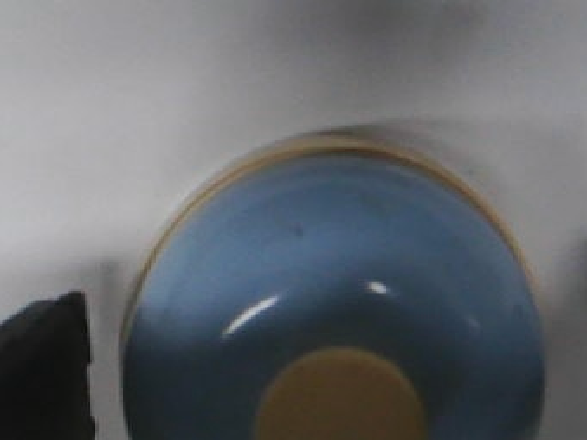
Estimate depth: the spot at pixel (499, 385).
~4.3 in
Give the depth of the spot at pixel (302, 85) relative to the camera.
~5.5 in
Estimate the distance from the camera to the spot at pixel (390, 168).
~4.7 in
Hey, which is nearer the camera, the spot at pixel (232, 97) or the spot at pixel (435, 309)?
the spot at pixel (435, 309)
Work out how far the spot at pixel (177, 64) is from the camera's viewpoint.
~5.5 in
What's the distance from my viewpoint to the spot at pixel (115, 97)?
~5.5 in
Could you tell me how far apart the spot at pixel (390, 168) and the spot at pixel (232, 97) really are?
~1.3 in
